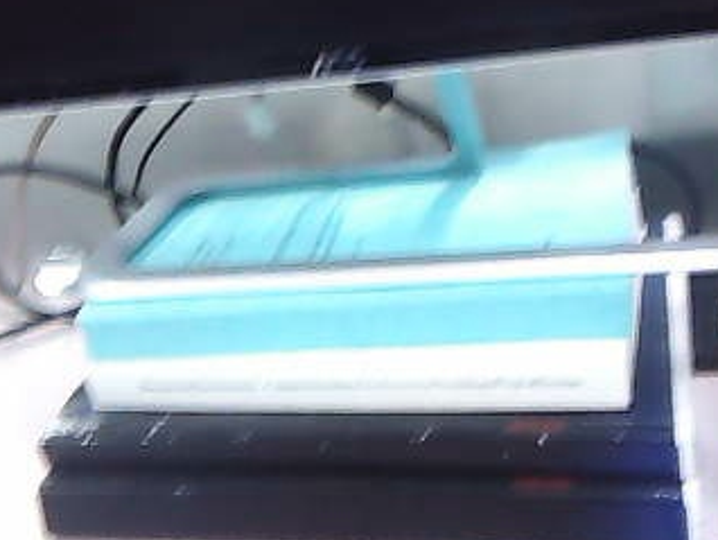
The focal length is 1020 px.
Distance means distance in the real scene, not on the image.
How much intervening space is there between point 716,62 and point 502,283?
25.2cm

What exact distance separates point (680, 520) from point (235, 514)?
0.190m

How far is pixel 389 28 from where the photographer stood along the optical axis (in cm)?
45.5

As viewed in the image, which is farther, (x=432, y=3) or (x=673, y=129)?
(x=673, y=129)

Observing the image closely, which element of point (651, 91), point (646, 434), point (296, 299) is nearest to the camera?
point (646, 434)

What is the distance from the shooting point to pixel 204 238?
54.3 centimetres

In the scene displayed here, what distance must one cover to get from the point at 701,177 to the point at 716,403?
0.594 ft

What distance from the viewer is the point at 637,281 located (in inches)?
17.19

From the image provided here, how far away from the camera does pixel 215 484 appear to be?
0.465m

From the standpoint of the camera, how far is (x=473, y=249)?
1.541 feet

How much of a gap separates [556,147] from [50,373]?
1.112ft

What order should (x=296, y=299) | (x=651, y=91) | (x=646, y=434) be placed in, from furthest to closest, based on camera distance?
(x=651, y=91) > (x=296, y=299) > (x=646, y=434)

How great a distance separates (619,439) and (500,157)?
0.215 m

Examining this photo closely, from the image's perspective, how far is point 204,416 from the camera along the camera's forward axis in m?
0.478

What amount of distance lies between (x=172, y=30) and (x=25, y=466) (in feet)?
0.809

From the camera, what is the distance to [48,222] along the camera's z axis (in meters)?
0.734

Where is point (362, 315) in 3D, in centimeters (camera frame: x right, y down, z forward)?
(0.2, 2.0, 45.2)

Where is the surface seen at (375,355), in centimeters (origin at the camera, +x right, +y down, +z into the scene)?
(0.8, 3.8, 45.5)

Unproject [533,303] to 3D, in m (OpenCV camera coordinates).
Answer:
(0.074, 0.014, 0.431)

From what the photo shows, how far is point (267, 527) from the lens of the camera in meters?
0.461

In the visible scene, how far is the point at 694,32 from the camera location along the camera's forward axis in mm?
431

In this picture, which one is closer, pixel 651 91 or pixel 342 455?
pixel 342 455

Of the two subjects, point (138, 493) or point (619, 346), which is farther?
point (138, 493)
